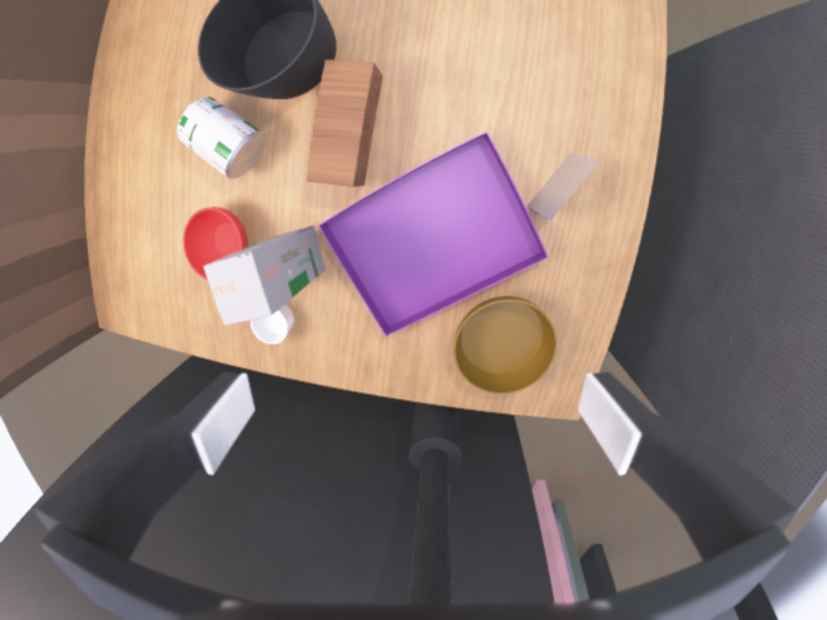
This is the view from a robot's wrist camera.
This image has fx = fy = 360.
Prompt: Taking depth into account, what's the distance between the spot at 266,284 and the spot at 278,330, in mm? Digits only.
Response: 216

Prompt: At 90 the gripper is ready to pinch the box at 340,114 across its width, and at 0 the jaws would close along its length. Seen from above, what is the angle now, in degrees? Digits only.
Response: 80

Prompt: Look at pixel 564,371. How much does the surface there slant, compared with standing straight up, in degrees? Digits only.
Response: 90

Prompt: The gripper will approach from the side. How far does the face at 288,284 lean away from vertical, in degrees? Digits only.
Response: 0

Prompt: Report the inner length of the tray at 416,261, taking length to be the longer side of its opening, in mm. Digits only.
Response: 233

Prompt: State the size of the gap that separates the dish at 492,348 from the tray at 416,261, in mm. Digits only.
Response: 17

